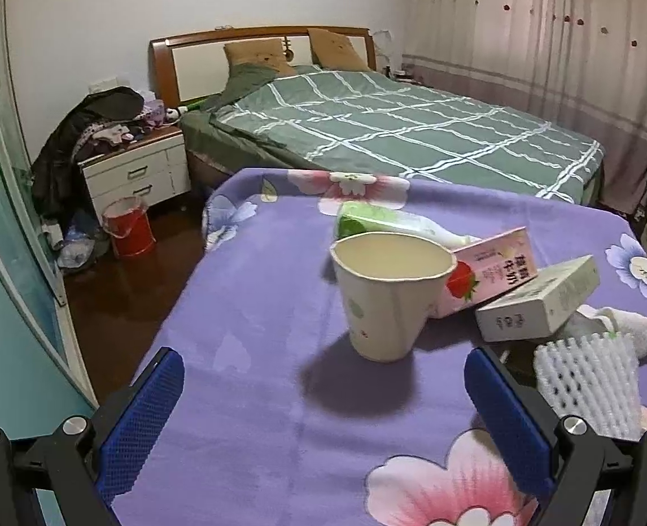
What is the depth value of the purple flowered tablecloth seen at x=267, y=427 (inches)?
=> It's about 8.4 inches away.
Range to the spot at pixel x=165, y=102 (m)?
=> Depth: 1.784 meters.
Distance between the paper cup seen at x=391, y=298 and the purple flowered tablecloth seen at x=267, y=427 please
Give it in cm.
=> About 12.0 centimeters.
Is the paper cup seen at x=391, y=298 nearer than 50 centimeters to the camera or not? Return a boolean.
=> True
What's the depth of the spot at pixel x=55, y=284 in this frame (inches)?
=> Estimated at 47.6 inches.
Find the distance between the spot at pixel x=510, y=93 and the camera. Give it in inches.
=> 97.3 inches from the camera.
